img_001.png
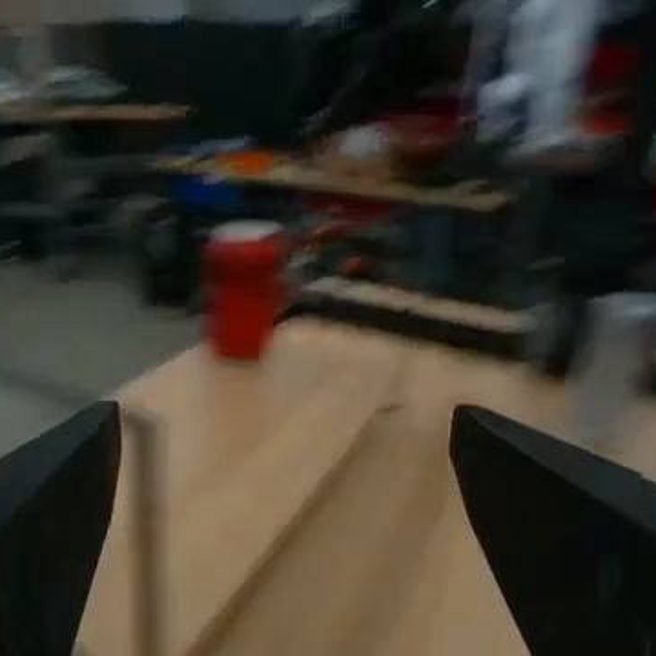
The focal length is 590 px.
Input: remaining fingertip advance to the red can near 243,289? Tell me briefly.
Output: 41.2cm along the approach axis.
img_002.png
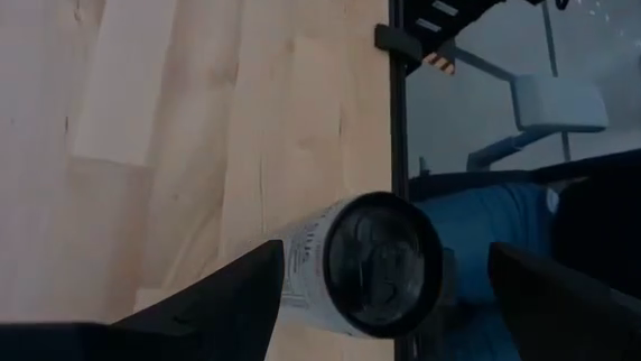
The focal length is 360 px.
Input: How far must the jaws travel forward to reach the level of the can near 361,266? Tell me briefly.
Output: The can near 361,266: 2.3cm.
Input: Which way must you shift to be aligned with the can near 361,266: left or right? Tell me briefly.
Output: left
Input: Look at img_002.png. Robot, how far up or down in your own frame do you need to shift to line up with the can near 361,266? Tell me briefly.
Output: Nudge it 1.6cm down.
